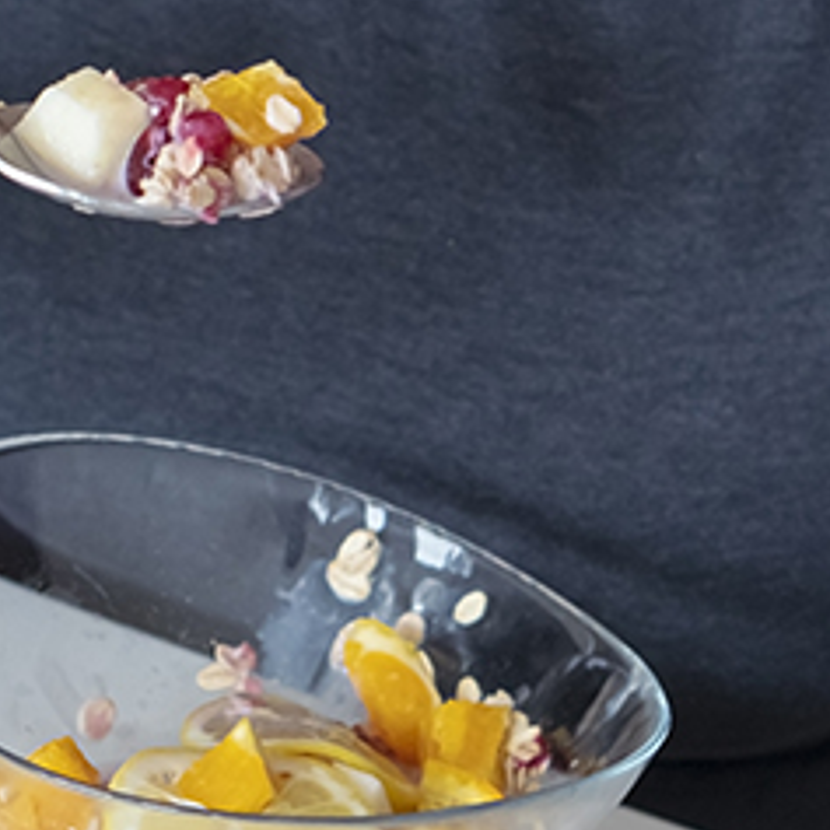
what depth is the food on spoon at (173, 138) at

0.791 metres.

Tell me how long the food on spoon at (173, 138) is, end to end.

0.063 metres.

need distance the food on spoon at (173, 138) to the clear glass bowl at (138, 667)

0.109 metres.

